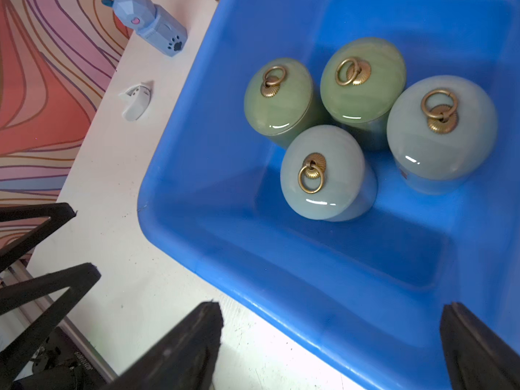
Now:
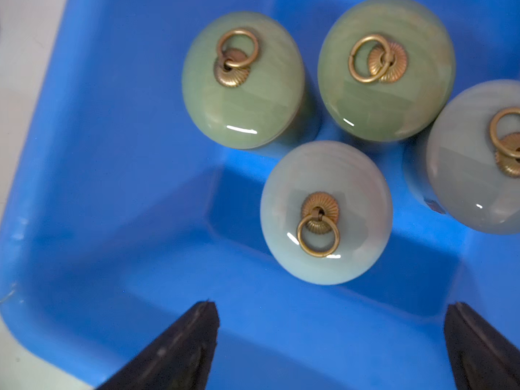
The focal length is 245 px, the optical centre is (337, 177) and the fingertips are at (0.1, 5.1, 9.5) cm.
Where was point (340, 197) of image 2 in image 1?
[327, 155]
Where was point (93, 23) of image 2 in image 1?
[204, 70]
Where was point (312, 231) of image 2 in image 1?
[308, 177]
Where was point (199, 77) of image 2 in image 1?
[252, 93]
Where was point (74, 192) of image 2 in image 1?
[183, 159]
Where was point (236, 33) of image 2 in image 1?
[273, 68]
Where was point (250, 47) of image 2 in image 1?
[281, 74]
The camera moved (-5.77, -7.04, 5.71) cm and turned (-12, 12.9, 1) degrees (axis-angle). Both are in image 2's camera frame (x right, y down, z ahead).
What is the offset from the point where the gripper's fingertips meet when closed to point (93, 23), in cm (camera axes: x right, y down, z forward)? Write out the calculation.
In image 1: (204, 70)
Lens distortion: small, but non-square pixels can throw off triangulation
Depth by eye ≈ 13.6 cm
Right of the camera ≈ -13.5 cm
Down from the camera ≈ -8.0 cm
From the fingertips = (right, down, depth) - fingertips = (-13.5, -8.0, 13.6) - (0.1, 5.1, 9.5) = (-13.6, -13.1, 4.1) cm
Would closing now pinch that exact spot? no
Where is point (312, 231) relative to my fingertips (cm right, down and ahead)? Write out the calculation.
In image 1: (308, 177)
Lens distortion: small
Without the rotation = (308, 177) rotated by (12, -12.9, -1) degrees = (247, 124)
Parallax in y = 124 - 231 = -107 px
Pixels from centre = 124 - 177 = -53 px
Depth = (focal length × move down - pixels from centre × move ahead) / parallax = (245 × (-7.04) - (-53) × 5.71) / (-107) = (-1724.8 - (-302.63)) / (-107) = -1422.17 / (-107) = 13.3 cm
Right of the camera ≈ -1.3 cm
Down from the camera ≈ 2.7 cm
From the fingertips = (right, down, depth) - fingertips = (-1.3, 2.7, 13.3) - (0.1, 5.1, 9.5) = (-1.4, -2.4, 3.8) cm
Would closing now pinch that exact spot? no
